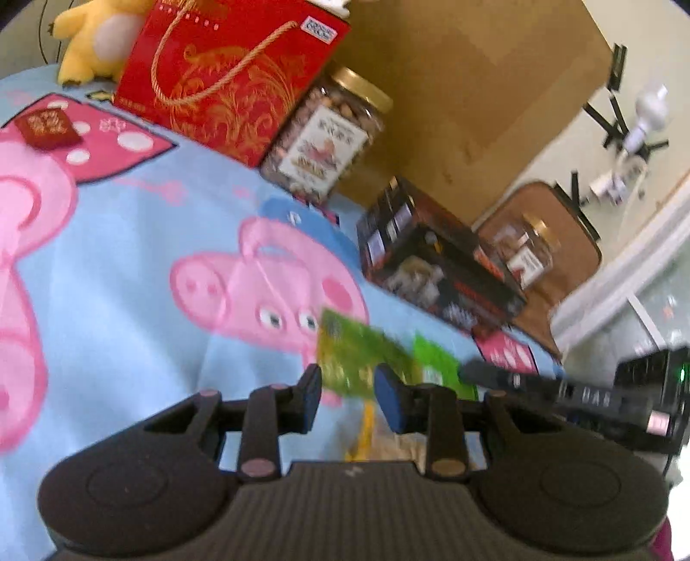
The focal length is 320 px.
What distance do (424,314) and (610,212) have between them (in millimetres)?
571

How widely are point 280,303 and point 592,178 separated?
63.1 centimetres

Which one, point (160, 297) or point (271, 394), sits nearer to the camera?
point (271, 394)

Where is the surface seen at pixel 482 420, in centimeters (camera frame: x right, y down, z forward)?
(3.9, 3.8, 8.7)

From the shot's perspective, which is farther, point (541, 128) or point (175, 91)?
point (541, 128)

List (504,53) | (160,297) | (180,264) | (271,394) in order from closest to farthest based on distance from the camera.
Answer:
1. (271,394)
2. (160,297)
3. (180,264)
4. (504,53)

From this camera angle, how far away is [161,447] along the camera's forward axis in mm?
59

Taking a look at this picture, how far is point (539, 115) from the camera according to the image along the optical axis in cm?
39.9

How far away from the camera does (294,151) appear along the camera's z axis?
0.309m

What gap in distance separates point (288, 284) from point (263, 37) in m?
0.242

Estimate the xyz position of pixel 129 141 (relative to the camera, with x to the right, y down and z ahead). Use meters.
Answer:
(-0.207, -0.144, 0.218)

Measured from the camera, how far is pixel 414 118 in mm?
419

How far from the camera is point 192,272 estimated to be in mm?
186

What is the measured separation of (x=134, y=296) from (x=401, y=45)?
0.435 metres

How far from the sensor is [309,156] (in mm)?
315

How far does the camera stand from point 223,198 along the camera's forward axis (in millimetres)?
254

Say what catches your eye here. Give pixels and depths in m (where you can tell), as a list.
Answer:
- black box [436, 276]: 0.313 m
- red gift box [224, 73]: 0.245 m
- cartoon-pig blanket [129, 258]: 0.158 m
- gold-lidded nut jar [327, 133]: 0.301 m
- cardboard sheet [474, 86]: 0.377 m
- yellow plush toy [90, 39]

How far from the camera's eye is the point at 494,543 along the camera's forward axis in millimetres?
37
